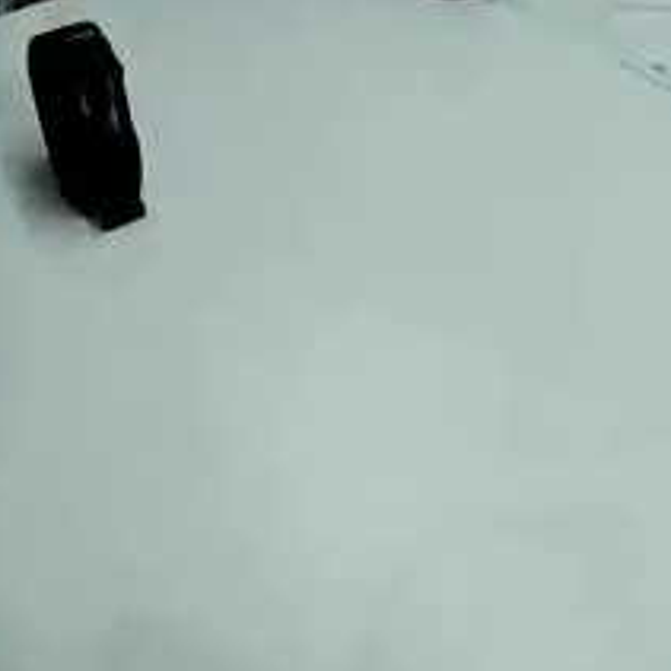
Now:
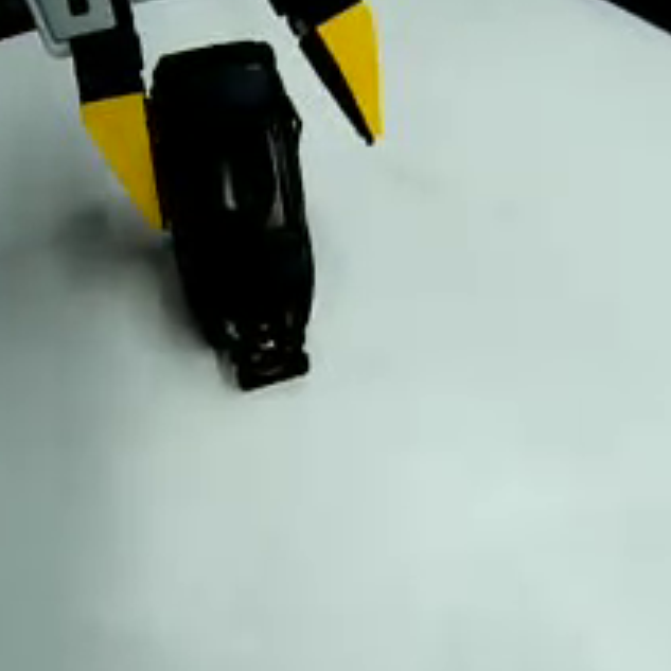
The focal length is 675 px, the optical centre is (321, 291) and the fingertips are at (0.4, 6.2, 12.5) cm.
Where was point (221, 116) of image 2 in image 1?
[81, 63]
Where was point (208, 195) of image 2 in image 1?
[71, 108]
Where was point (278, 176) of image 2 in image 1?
[113, 96]
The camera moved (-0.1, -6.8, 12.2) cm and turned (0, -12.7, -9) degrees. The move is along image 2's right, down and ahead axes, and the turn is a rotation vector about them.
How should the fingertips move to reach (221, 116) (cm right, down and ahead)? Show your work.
Same point in image 1: (81, 63)
Lens distortion: too large to triangulate
Depth ≈ 20.9 cm
Right of the camera ≈ -3.2 cm
Down from the camera ≈ -5.6 cm
From the fingertips = (right, down, depth) - fingertips = (-3.2, -5.6, 20.9) - (0.4, 6.2, 12.5) = (-3.6, -11.8, 8.4) cm
Would closing now pinch that exact spot? no
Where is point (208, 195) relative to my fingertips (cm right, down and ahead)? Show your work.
Same point in image 1: (71, 108)
Lens distortion: too large to triangulate
Depth ≈ 21.5 cm
Right of the camera = (x - centre x) × depth / focal length = (208 - 321) × 21.5 / 675 = -3.6 cm
Down from the camera = (y - centre y) × depth / focal length = (195 - 291) × 21.5 / 675 = -3.1 cm
From the fingertips = (right, down, depth) - fingertips = (-3.6, -3.1, 21.5) - (0.4, 6.2, 12.5) = (-4.0, -9.3, 9.0) cm
Would closing now pinch that exact spot? no
